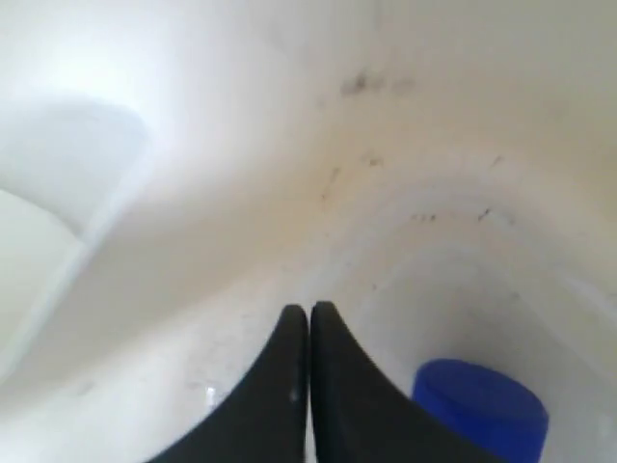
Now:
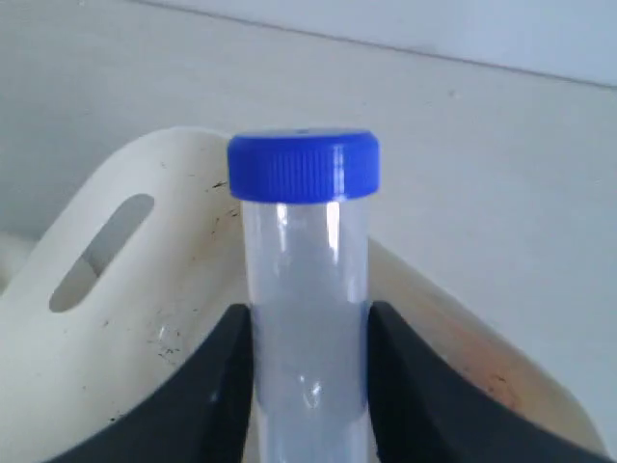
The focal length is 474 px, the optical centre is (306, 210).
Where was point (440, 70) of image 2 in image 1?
out of view
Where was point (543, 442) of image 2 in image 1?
on the gripper
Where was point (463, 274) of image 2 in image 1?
out of view
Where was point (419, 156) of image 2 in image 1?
out of view
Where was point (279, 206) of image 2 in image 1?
moved
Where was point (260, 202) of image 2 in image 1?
moved
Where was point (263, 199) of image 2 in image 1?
moved
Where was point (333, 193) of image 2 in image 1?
moved
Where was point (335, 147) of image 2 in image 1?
moved
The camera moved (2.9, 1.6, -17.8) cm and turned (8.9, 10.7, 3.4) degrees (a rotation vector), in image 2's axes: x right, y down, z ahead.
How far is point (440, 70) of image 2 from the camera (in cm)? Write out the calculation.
In image 1: out of view, so can't triangulate
Depth ≈ 33.5 cm
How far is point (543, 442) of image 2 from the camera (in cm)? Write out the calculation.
In image 1: it moves with the camera, so can't triangulate
Depth ≈ 6.4 cm
